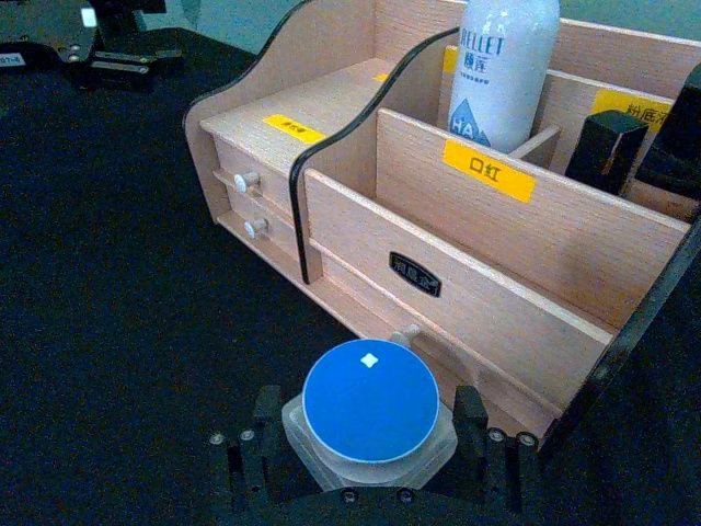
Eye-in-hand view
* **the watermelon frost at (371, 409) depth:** 6in.
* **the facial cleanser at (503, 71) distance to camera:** 8in.
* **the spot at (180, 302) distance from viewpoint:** 11in.
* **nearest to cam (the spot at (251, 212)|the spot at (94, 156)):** The spot at (251, 212).
